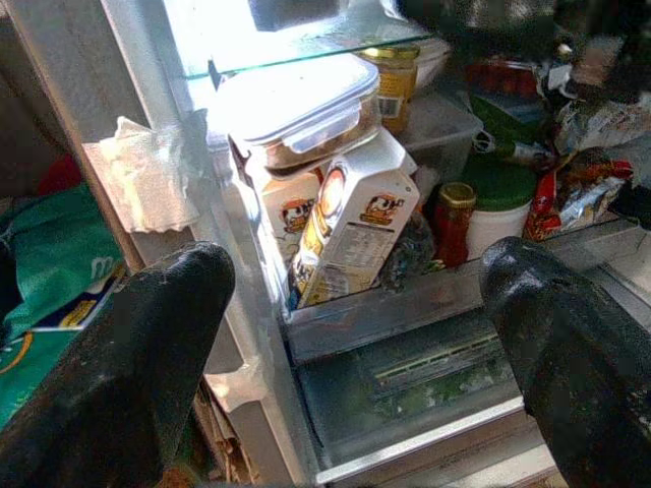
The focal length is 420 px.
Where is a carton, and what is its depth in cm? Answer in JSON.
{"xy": [367, 200], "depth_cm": 36.8}
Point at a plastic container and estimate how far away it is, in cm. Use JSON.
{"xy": [295, 114], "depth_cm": 33.6}
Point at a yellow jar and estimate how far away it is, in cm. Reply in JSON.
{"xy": [394, 61], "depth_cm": 39.6}
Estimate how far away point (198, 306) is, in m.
0.09
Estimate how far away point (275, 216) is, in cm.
45.2
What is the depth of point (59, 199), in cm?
46.3
